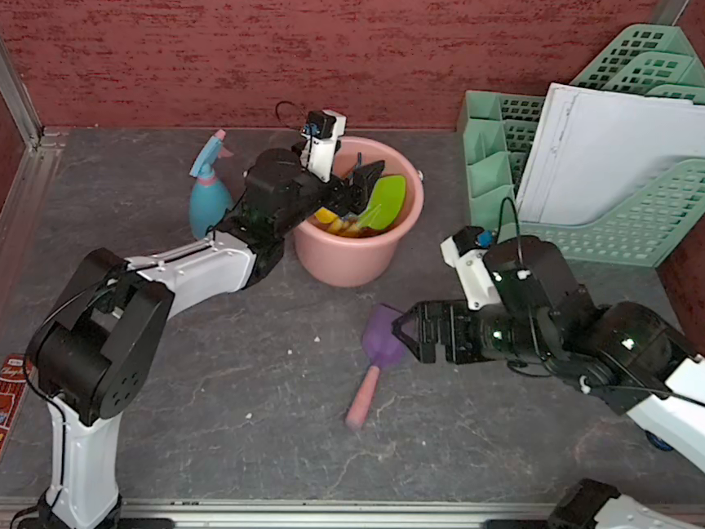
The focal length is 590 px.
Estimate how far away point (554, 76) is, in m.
1.160
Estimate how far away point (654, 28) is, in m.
1.027
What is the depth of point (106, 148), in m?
1.204
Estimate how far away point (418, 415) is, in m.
0.871
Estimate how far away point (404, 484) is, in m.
0.811
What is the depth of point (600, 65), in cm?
110.1
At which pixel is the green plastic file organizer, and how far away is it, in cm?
(621, 166), 93.3 cm
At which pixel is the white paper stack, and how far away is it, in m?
(583, 152), 0.925 m
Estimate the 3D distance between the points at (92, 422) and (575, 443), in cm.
68.8
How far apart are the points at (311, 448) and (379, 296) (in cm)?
27.2
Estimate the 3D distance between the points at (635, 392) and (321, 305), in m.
0.560
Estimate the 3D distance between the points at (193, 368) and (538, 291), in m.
0.565
